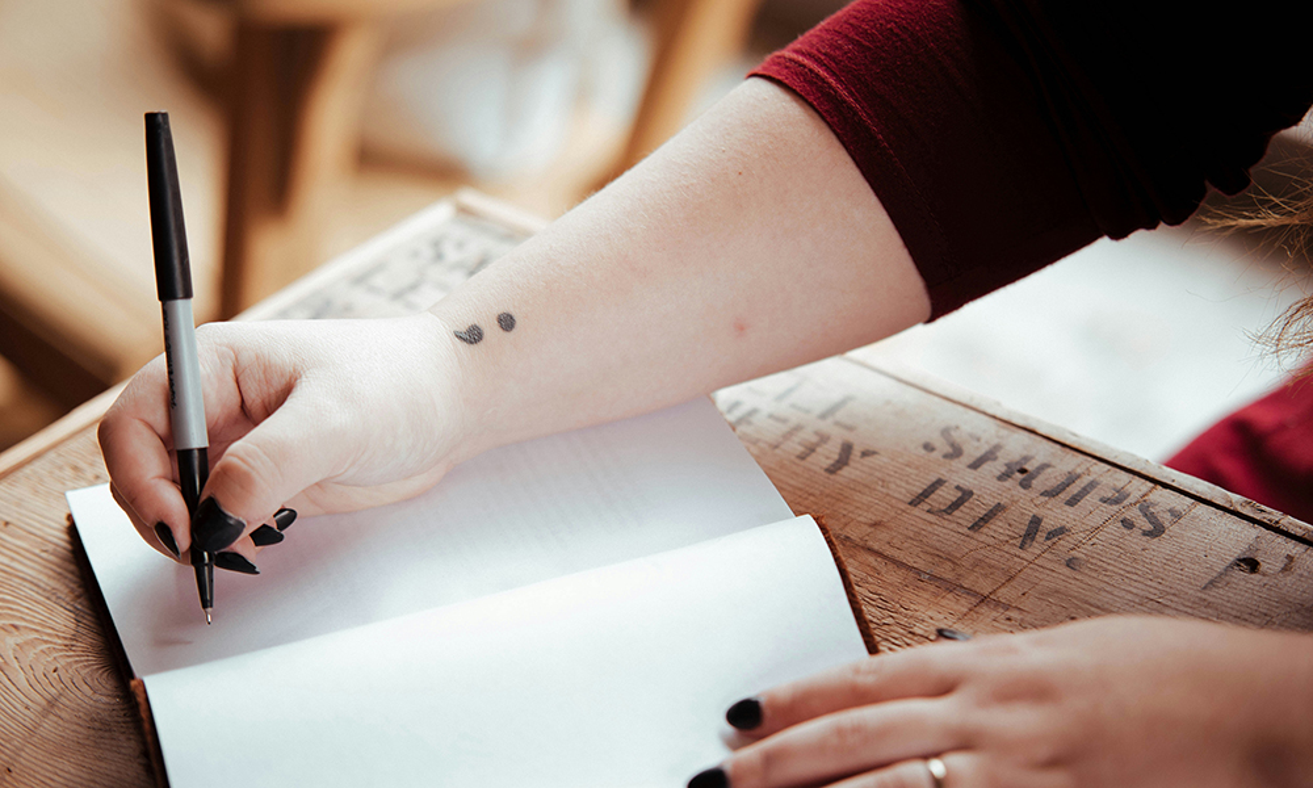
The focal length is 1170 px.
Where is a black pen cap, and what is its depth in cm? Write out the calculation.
Position in the image: (166, 212)
Opposite edges: (155, 112), (176, 300)
Size in pixels = √((176 - 155)² + (300 - 112)²) = 189 px
Actual size ≈ 5.6 cm
Depth = focal length × actual size / size in pixels = 1170 × 5.6 / 189 = 34.7 cm
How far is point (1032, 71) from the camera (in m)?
0.415
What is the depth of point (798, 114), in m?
0.430
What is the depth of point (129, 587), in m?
0.369
